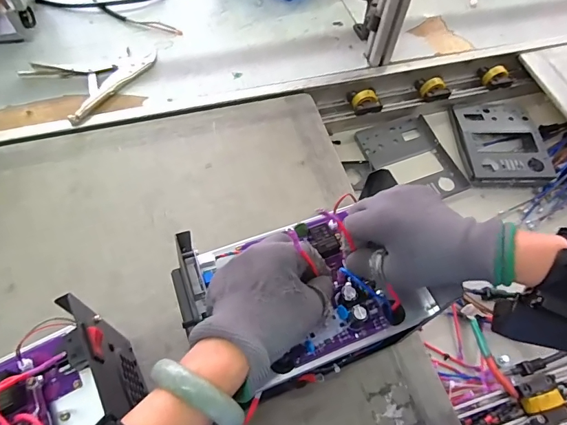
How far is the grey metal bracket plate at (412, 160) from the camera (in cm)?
76.2
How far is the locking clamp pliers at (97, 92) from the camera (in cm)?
71.4
